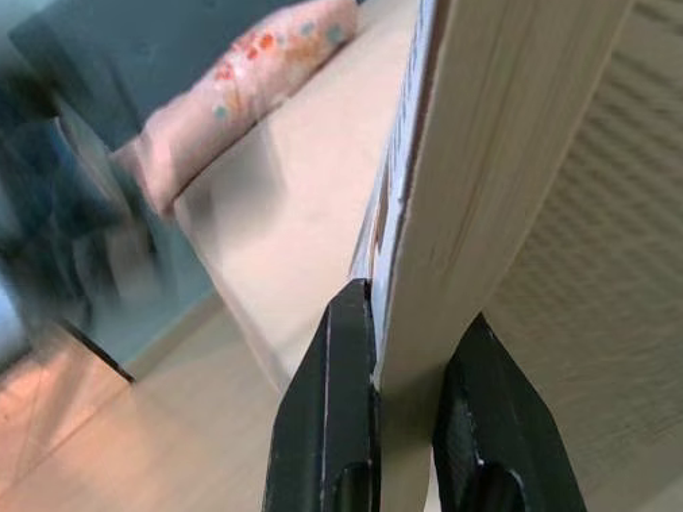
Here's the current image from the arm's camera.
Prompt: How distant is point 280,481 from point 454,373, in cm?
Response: about 2.6 centimetres

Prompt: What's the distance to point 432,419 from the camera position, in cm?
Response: about 8.0 centimetres

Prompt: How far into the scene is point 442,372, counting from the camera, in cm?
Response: about 7.5 centimetres

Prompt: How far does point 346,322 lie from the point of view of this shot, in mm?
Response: about 78 millimetres

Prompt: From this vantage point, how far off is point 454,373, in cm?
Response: about 7.3 centimetres

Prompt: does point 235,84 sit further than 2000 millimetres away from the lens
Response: no

